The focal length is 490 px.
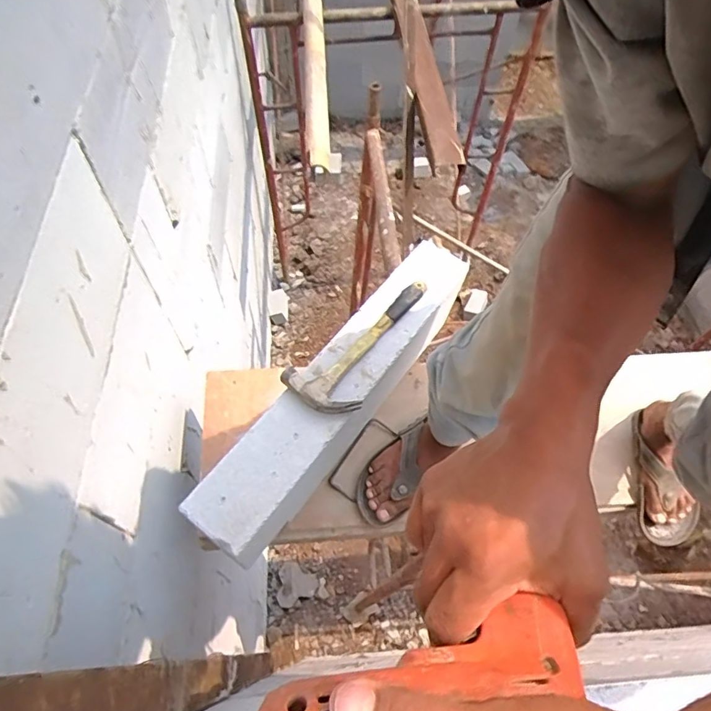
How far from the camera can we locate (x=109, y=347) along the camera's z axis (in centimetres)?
64.9

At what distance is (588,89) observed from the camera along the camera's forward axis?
0.287 m

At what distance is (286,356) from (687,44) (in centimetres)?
258.9

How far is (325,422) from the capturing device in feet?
2.229

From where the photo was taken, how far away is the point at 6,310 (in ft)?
1.437

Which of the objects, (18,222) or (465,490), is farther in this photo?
(18,222)

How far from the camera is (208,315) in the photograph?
1247mm

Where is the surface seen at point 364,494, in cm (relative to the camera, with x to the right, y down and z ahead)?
(1.5, 23.1, 81.4)

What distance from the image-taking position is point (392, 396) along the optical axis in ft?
3.053

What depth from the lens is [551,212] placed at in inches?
17.59

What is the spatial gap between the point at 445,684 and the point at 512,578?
56 millimetres

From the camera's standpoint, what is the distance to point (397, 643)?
85.02 inches

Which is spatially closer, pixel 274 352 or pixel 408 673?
pixel 408 673

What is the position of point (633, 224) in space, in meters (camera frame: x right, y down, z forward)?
(0.186, -0.088, 0.329)

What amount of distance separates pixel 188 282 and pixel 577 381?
3.131ft

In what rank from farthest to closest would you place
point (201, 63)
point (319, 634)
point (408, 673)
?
1. point (319, 634)
2. point (201, 63)
3. point (408, 673)

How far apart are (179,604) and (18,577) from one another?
0.532 metres

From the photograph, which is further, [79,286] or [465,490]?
[79,286]

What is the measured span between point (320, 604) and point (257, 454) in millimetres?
1844

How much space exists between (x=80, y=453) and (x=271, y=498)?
23.1 cm

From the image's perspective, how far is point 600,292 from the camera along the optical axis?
1.018 ft

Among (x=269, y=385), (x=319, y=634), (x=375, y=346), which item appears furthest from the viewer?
(x=319, y=634)

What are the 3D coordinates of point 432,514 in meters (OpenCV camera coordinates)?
(0.041, 0.085, 0.261)
